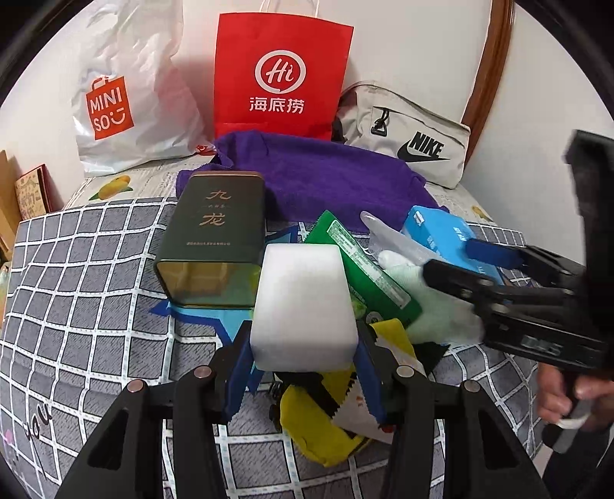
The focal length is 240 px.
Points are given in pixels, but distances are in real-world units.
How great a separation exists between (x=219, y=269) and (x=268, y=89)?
0.348m

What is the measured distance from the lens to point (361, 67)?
0.393 meters

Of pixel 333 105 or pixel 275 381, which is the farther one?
pixel 333 105

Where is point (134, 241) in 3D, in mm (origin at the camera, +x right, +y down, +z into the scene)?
(-179, -27, 203)

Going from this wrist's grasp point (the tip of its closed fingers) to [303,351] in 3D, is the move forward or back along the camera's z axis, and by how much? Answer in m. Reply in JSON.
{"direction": "back", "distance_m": 0.030}

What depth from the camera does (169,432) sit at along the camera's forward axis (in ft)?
0.341

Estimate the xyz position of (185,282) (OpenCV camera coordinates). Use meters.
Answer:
(-0.086, 0.012, 0.157)

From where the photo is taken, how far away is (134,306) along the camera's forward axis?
6.38 inches

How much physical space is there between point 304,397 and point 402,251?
13.7cm

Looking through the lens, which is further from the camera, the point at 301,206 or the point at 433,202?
the point at 433,202

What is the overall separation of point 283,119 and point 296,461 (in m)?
0.468

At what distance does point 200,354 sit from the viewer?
0.157 metres

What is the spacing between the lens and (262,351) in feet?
0.328

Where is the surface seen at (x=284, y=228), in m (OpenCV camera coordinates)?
(-0.021, -0.042, 0.258)

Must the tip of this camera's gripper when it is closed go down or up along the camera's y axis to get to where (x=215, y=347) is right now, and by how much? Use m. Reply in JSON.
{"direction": "down", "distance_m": 0.027}

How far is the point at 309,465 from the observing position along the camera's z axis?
0.117 metres

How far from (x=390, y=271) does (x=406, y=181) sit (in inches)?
10.58

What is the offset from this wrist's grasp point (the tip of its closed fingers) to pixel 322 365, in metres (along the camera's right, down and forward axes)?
(0.010, 0.013, -0.024)

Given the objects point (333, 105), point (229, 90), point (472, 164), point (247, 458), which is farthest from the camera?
point (472, 164)

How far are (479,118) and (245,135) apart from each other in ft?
2.316

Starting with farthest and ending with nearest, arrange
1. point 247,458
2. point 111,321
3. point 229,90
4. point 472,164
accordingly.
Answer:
point 472,164
point 229,90
point 111,321
point 247,458

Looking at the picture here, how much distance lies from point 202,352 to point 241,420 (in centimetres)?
5.8

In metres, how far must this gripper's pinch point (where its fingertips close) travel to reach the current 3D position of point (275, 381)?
0.055

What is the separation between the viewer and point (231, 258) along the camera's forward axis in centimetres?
14.6

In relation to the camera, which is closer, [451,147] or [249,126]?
[249,126]

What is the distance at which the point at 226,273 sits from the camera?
0.504ft

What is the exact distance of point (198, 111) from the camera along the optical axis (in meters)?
0.327
